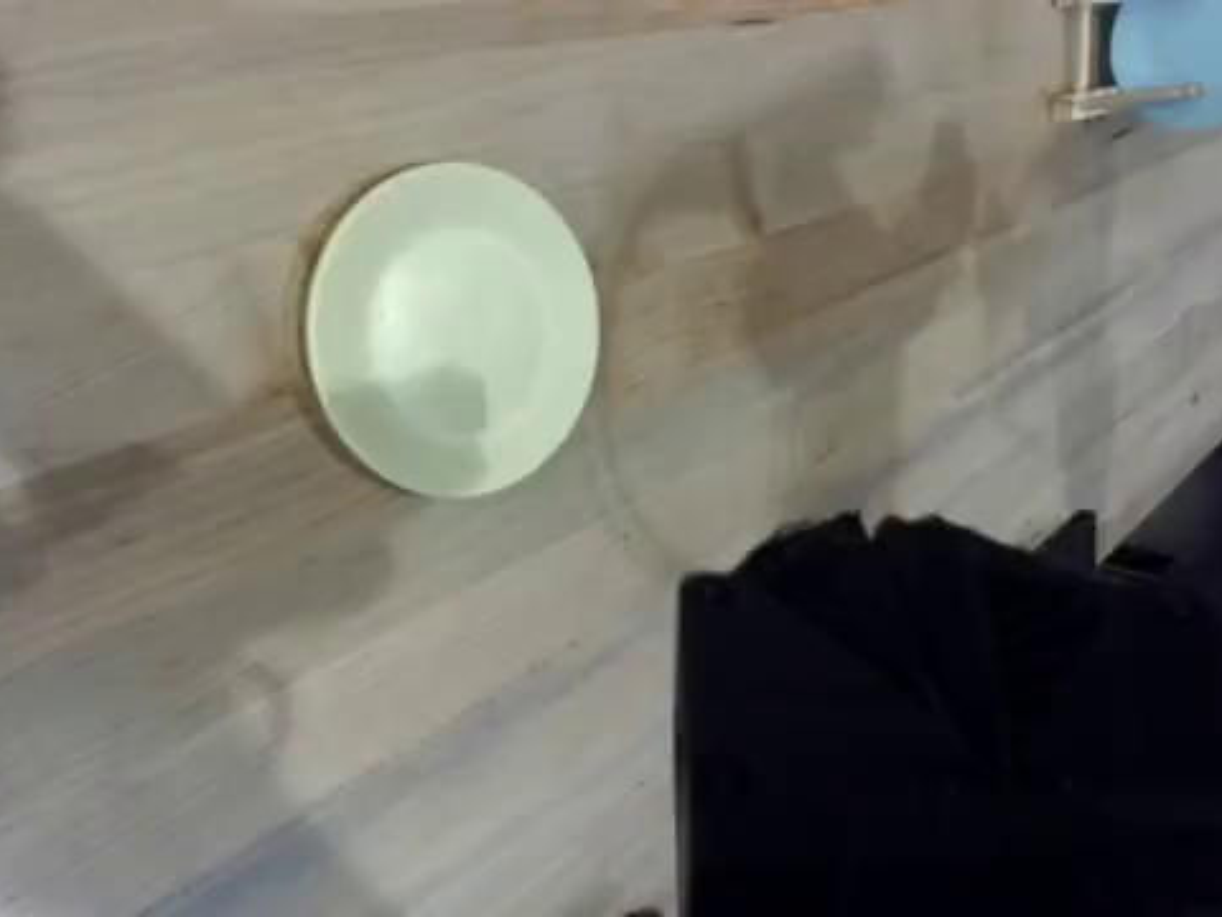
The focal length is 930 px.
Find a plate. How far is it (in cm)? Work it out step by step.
Location: (451, 289)
Edge pixels: (450, 164), (450, 495)
Size in the image = 495 - 164 = 331 px
Real size: about 11.4 cm
Distance = focal length * real size / size in the image = 930 * 11.4 / 331 = 32.0 cm
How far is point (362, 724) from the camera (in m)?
0.33
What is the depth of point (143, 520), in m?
0.27
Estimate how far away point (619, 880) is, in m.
0.43
